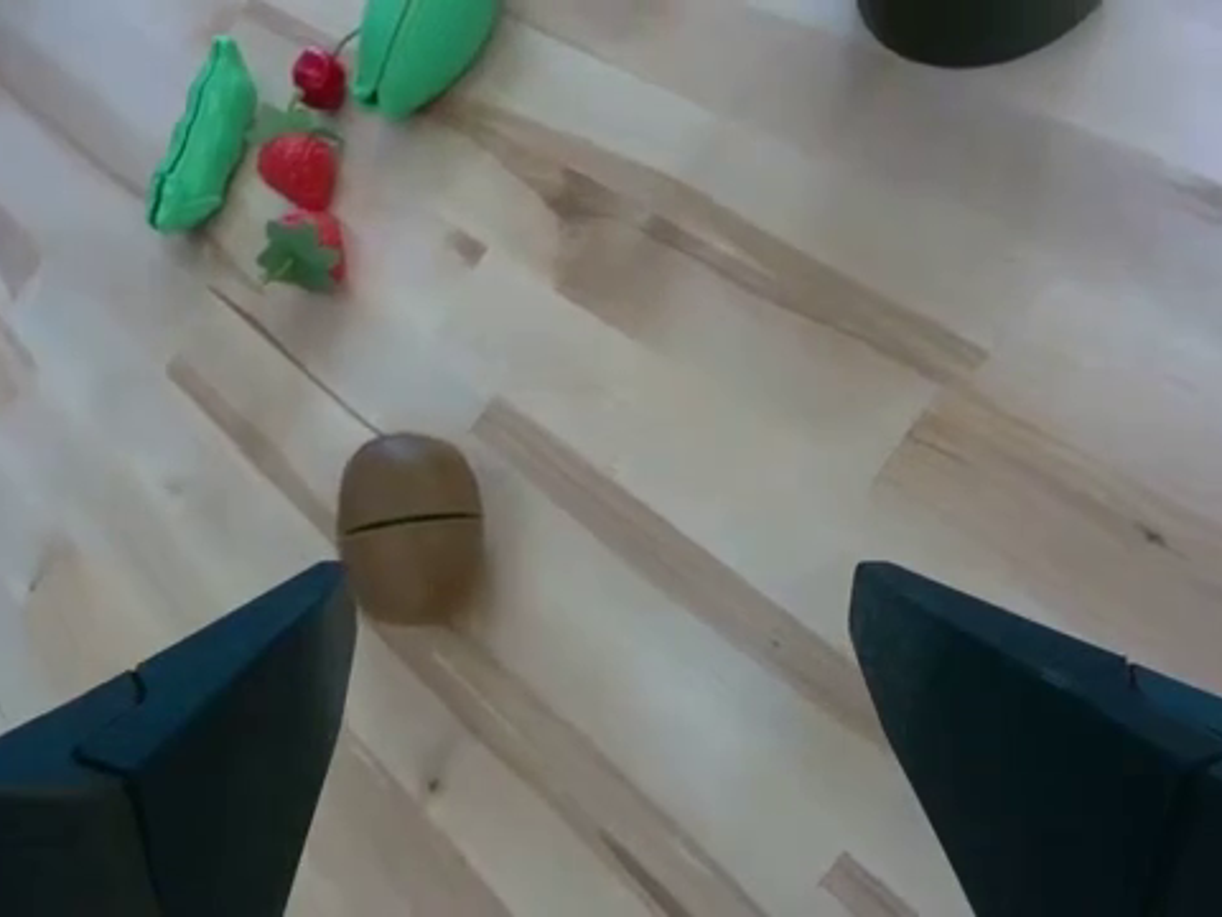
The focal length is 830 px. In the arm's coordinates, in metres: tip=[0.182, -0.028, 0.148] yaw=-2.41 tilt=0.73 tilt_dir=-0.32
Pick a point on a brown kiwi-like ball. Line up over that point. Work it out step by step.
Brown kiwi-like ball: pixel (408, 492)
Spot straight below the gripper: (798, 640)
Error right in the image ≈ -0.114 m
Error up in the image ≈ 0.047 m
Image right, in the arm's axes = (cos(yaw), sin(yaw)) = (cos(-2.41), sin(-2.41)) = (-0.744, -0.668)
Image up, in the arm's axes = (-sin(yaw), cos(yaw)) = (0.668, -0.744)
Move = error right × image right + error up × image up = -0.114 × (-0.744, -0.668) + 0.047 × (0.668, -0.744) = (0.116, 0.041) m
Target = tip + move = (0.182, -0.028) + (0.116, 0.041) = (0.298, 0.013) m
Length of the move = √(0.116² + 0.041²) = 0.123 m
Lined up to begin with (within 0.02 m)? 0.123 ≥ 0.02, so no
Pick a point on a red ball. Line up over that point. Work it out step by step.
Red ball: pixel (316, 72)
Spot straight below the gripper: (798, 640)
Error right in the image ≈ -0.188 m
Error up in the image ≈ 0.250 m
Image right, in the arm's axes = (cos(yaw), sin(yaw)) = (cos(-2.41), sin(-2.41)) = (-0.744, -0.668)
Image up, in the arm's axes = (-sin(yaw), cos(yaw)) = (0.668, -0.744)
Move = error right × image right + error up × image up = -0.188 × (-0.744, -0.668) + 0.250 × (0.668, -0.744) = (0.307, -0.060) m
Target = tip + move = (0.182, -0.028) + (0.307, -0.060) = (0.489, -0.088) m
Length of the move = √(0.307² + (-0.060)²) = 0.313 m
Lined up to begin with (within 0.02 m)? 0.313 ≥ 0.02, so no
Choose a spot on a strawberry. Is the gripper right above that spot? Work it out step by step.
Strawberry: pixel (301, 258)
Spot straight below the gripper: (798, 640)
Error right in the image ≈ -0.180 m
Error up in the image ≈ 0.152 m
Image right, in the arm's axes = (cos(yaw), sin(yaw)) = (cos(-2.41), sin(-2.41)) = (-0.744, -0.668)
Image up, in the arm's axes = (-sin(yaw), cos(yaw)) = (0.668, -0.744)
Move = error right × image right + error up × image up = -0.180 × (-0.744, -0.668) + 0.152 × (0.668, -0.744) = (0.235, 0.007) m
Target = tip + move = (0.182, -0.028) + (0.235, 0.007) = (0.417, -0.021) m
Length of the move = √(0.235² + 0.007²) = 0.235 m
Lined up (within 0.02 m)? 0.235 ≥ 0.02, so no
